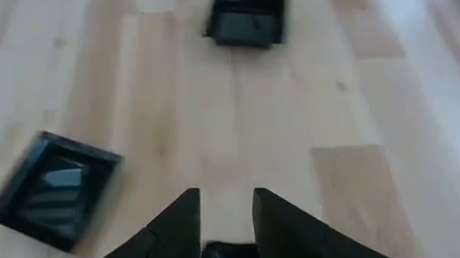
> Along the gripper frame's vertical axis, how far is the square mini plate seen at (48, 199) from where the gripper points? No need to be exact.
down: 0.04 metres
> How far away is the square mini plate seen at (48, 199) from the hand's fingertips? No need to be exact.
roughly 0.13 metres
